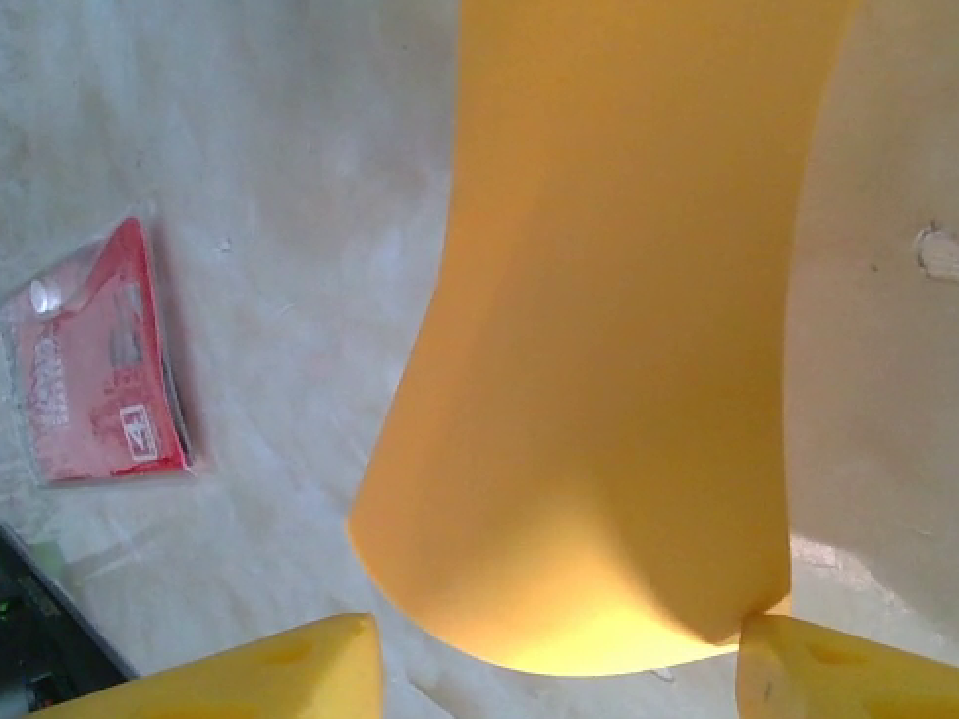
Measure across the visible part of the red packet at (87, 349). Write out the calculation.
Physical span ≈ 7.8 cm
Edges: (70, 257), (112, 477)
Span in the image = √((112 - 70)² + (477 - 257)²) = 224 px
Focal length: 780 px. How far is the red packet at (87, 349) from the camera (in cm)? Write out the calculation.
Distance = focal length · physical span / span in the image = 780 · 7.8 / 224 = 27.2 cm
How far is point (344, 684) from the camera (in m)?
0.08
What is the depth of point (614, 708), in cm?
14.1
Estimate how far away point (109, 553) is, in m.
0.30
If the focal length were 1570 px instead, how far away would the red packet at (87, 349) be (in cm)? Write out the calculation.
Distance = focal length · physical span / span in the image = 1570 · 7.8 / 224 = 54.7 cm
